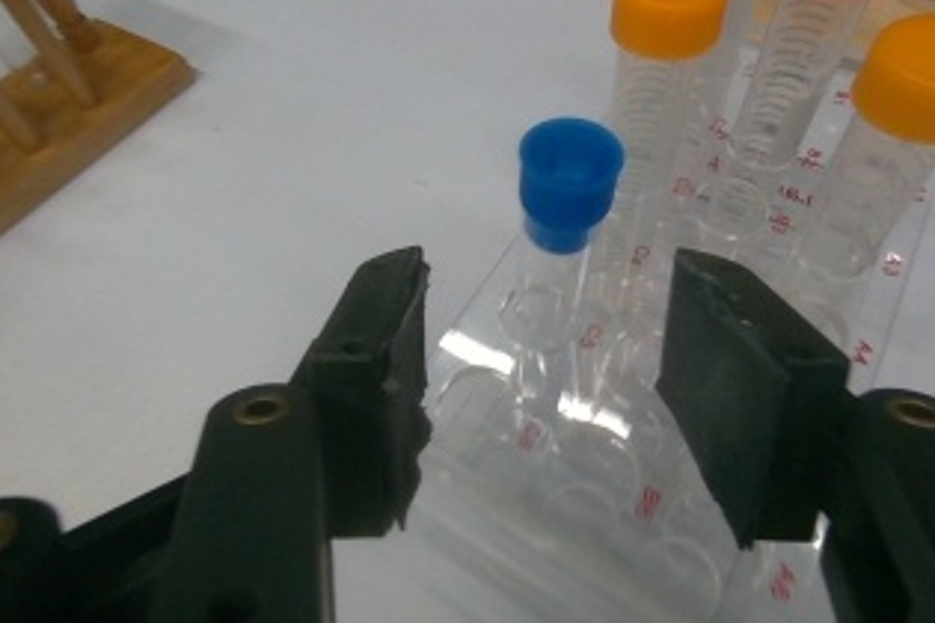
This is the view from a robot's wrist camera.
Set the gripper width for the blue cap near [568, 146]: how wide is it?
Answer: 1.4 cm
